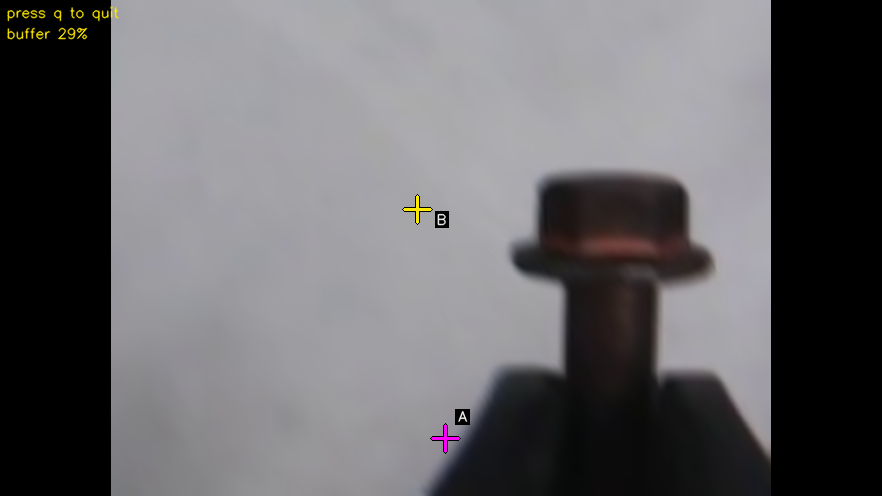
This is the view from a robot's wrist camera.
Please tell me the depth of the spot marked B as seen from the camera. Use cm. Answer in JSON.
{"answer_cm": 38.0}

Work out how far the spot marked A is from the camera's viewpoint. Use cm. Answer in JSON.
{"answer_cm": 35.6}

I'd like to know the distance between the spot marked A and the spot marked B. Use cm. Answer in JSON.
{"answer_cm": 7.2}

